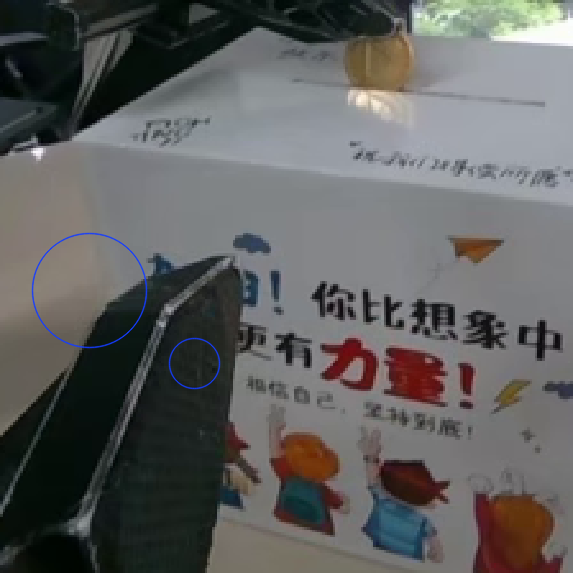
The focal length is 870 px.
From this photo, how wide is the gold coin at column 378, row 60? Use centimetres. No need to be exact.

2 cm, roughly.

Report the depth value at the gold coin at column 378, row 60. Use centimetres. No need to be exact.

27 cm, roughly.

